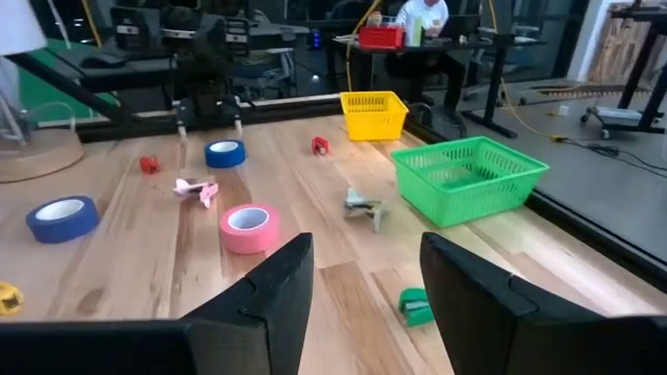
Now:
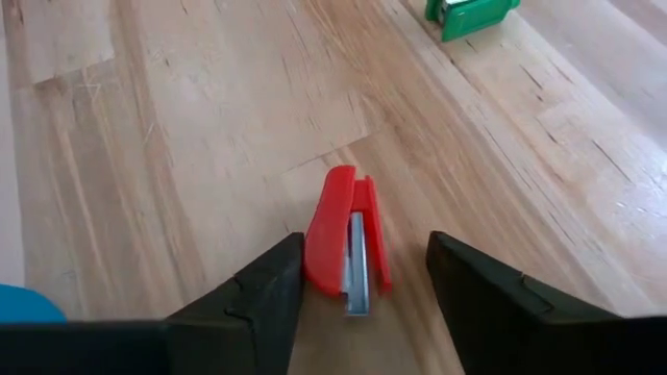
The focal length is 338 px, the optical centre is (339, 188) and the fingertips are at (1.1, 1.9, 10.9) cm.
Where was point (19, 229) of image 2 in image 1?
out of view
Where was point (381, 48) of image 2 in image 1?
[372, 328]
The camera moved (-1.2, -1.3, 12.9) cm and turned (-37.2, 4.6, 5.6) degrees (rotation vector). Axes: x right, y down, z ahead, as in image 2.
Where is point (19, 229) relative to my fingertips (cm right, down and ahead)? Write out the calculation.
In image 1: out of view, so can't triangulate
Depth by eye ≈ 10.9 cm
Right of the camera ≈ -10.5 cm
Down from the camera ≈ 1.3 cm
Offset = (right, down, depth) - fingertips = (-10.5, 1.3, 10.9) - (1.1, 1.9, 10.9) = (-11.6, -0.6, 0.0) cm
Between the fingers? no
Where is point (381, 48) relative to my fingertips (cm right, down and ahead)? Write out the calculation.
In image 1: (372, 328)
Lens distortion: small
Without the rotation = (372, 328) rotated by (37.2, -4.6, -5.6) degrees = (345, 97)
Shift in y = 97 - 48 = 49 px
Pixels from centre = 97 - 188 = -91 px
Depth = (focal length · move down - pixels from centre · move ahead) / shift = (338 · (-1.3) - (-91) · 12.9) / 49 = (-439.4 - (-1173.9)) / 49 = 734.5 / 49 = 15.0 cm
Right of the camera = (x - centre x) · depth / focal length = (381 - 339) · 15.0 / 338 = 1.9 cm
Down from the camera = (y - centre y) · depth / focal length = (48 - 188) · 15.0 / 338 = -6.2 cm
Offset = (right, down, depth) - fingertips = (1.9, -6.2, 15.0) - (1.1, 1.9, 10.9) = (0.8, -8.1, 4.1) cm
Between the fingers? no
